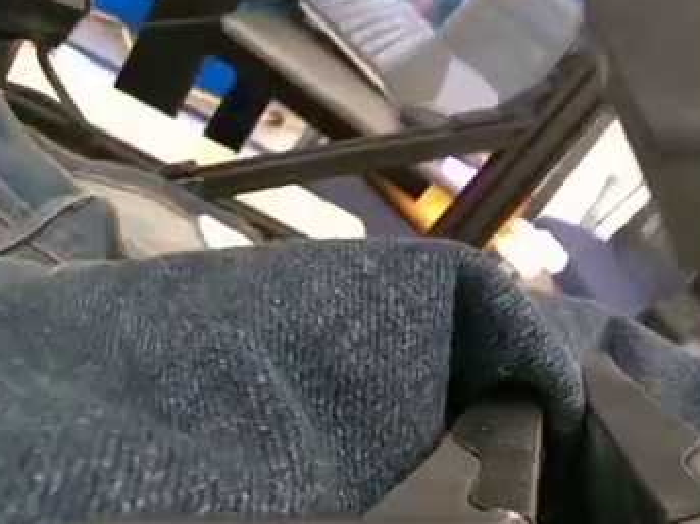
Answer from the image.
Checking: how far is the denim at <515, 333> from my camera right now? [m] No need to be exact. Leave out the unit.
0.09
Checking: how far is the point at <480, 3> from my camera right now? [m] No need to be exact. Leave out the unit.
1.45
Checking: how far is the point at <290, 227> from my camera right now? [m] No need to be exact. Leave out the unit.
0.59
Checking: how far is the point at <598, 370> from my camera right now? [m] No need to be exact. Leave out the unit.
0.09
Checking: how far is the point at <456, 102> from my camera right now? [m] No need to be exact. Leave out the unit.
0.98
